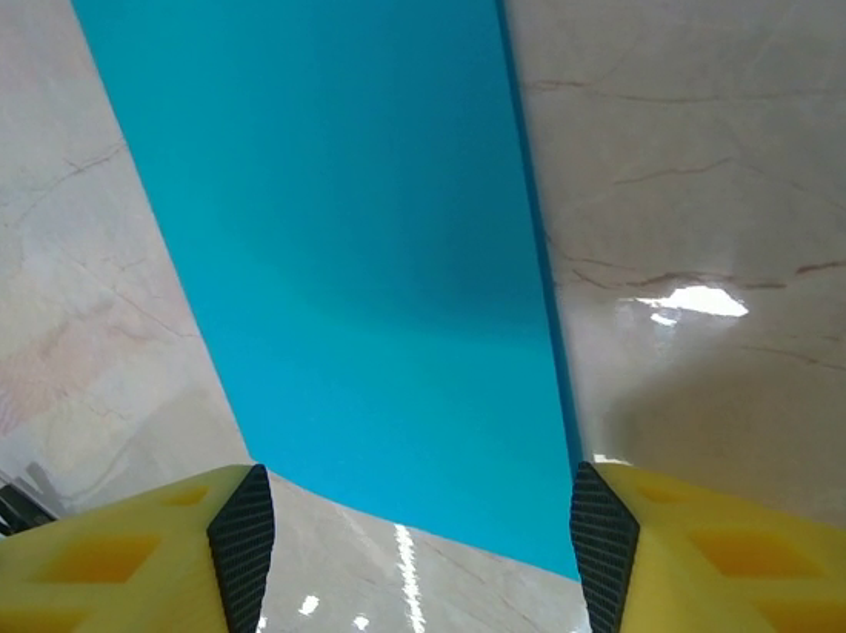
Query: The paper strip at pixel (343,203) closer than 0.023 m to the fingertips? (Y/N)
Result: N
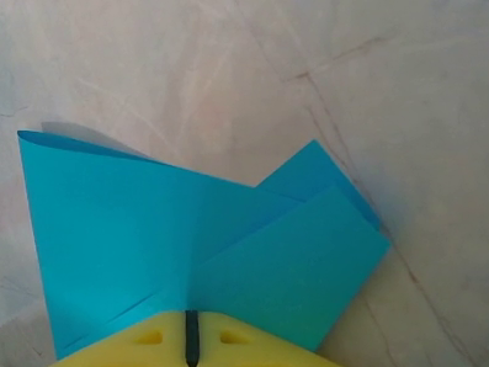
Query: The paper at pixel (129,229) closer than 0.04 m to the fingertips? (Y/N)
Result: Y
